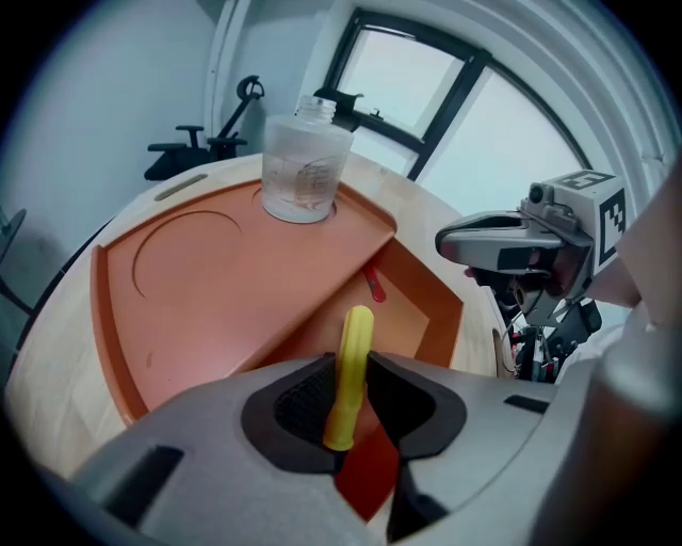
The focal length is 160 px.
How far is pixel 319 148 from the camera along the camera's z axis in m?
0.08

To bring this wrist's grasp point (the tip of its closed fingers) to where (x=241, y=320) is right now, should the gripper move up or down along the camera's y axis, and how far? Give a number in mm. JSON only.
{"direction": "up", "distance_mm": 29}

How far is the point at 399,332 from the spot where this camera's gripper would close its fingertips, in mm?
85

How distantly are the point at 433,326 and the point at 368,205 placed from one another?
166 mm

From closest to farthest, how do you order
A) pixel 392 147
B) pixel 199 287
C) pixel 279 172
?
pixel 199 287 → pixel 279 172 → pixel 392 147

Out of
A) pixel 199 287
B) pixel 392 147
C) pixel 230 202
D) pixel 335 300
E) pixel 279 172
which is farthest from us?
pixel 392 147

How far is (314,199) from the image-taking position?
0.11 metres

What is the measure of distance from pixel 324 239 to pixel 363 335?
79mm

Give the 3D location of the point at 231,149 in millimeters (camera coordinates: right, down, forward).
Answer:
(-689, -748, 713)

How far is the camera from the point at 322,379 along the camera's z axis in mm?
80

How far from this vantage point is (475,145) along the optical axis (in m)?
0.78

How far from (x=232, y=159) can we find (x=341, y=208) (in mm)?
373

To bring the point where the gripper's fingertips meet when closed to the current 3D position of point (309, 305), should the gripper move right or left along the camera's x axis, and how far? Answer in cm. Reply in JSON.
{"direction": "left", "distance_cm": 2.9}

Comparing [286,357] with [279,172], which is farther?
[286,357]

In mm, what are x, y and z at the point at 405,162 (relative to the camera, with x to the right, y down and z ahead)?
(459, -856, 1064)

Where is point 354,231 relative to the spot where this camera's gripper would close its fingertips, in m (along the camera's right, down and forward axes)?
(0.000, -0.092, 0.038)

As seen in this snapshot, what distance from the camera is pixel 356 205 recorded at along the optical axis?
0.588 ft

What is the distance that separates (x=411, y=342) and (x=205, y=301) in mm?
195

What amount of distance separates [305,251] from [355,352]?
7.8cm

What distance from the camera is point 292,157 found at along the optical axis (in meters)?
0.09

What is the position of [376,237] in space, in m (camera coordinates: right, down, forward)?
(0.030, -0.036, 0.155)

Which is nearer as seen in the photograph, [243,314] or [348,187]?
[243,314]

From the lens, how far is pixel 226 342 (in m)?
0.06

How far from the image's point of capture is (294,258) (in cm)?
10.8

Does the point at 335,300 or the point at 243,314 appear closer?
the point at 243,314

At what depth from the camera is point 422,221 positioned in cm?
40.8

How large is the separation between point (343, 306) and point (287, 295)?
3.57 inches
